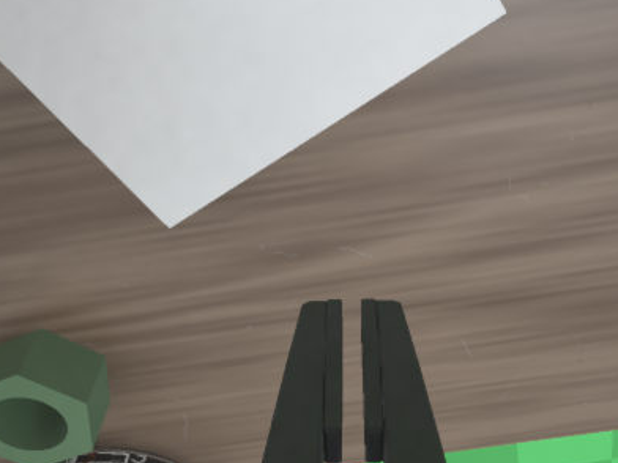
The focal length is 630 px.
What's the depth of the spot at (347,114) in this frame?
around 16.4 centimeters
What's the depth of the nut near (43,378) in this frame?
around 20.2 centimeters
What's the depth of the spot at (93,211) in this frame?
around 18.9 centimeters
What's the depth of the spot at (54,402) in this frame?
around 20.4 centimeters
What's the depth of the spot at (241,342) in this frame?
around 21.8 centimeters
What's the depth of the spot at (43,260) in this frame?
around 19.9 centimeters
